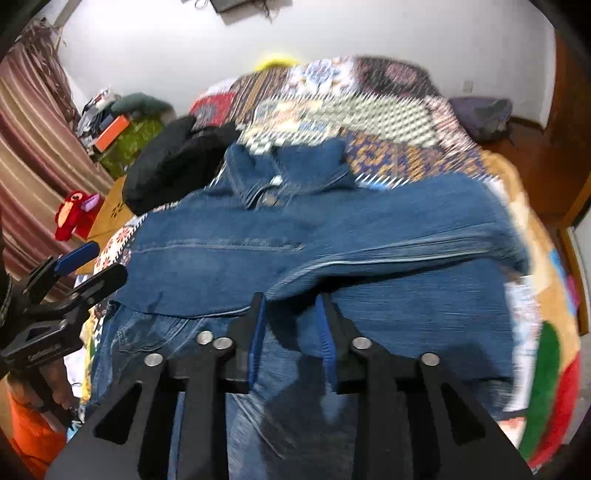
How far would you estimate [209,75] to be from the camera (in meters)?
1.131

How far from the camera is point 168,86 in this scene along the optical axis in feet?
3.838

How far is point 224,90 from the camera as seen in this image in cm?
57.3

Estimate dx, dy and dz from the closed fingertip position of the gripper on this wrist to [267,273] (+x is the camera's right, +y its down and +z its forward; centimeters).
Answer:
(-2.4, -0.5, 11.9)

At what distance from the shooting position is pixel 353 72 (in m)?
0.474

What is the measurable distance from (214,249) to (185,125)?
0.383 m

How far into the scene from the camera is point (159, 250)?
0.318 m

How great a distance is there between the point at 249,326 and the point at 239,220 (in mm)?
236

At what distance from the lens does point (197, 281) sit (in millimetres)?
263

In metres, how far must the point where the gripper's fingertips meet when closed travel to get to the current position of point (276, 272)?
0.118

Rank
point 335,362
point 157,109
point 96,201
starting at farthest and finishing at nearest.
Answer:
point 157,109, point 96,201, point 335,362

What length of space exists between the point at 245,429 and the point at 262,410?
0.062 feet

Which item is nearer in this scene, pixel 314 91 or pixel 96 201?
pixel 314 91

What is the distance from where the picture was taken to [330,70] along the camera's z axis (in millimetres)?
488

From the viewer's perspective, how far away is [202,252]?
0.288 metres

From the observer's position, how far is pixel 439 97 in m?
0.404

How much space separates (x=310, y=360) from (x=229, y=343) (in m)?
0.097

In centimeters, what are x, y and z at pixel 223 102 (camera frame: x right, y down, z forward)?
(-19.0, -41.6, 55.2)

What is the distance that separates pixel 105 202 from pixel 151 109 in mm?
941

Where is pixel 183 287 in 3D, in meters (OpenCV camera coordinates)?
(-0.133, 0.054, 0.263)

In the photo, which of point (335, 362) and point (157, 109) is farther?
point (157, 109)

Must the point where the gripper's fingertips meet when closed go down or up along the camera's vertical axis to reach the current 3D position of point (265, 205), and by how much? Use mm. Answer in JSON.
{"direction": "up", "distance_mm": 90}

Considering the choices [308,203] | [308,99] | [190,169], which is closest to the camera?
[308,203]

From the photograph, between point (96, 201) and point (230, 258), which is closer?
point (230, 258)

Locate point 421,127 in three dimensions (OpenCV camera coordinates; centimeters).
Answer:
(27.7, -24.4, 36.9)

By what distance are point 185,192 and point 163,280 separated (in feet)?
0.649

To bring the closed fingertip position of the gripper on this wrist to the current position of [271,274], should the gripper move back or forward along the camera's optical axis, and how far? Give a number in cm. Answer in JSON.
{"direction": "forward", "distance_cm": 11.6}
